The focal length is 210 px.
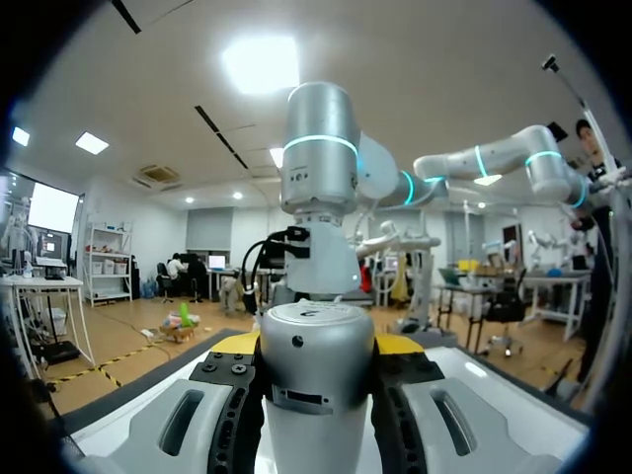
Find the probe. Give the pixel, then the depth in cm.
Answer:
(317,394), 6.9 cm

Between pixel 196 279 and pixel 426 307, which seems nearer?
pixel 426 307

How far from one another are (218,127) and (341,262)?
9.088ft

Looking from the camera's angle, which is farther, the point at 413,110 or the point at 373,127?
the point at 373,127

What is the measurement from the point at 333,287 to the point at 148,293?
5485 mm

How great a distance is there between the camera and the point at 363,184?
0.976 ft

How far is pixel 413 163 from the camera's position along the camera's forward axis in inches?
121.39

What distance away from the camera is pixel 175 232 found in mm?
4640

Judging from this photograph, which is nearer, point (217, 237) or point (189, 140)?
point (189, 140)

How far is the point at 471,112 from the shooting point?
1.582 metres

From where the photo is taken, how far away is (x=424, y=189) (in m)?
0.505

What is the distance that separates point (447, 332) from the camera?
1.648 meters

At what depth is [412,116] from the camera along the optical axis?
1952 mm

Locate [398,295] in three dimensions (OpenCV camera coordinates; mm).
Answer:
(1591, 1055, 4005)

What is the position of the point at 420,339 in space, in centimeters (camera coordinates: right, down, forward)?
(28.5, 27.2, 50.9)

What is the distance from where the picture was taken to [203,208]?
15.860 feet

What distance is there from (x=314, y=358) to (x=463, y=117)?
111.92 inches

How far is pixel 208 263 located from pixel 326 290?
5.125 metres
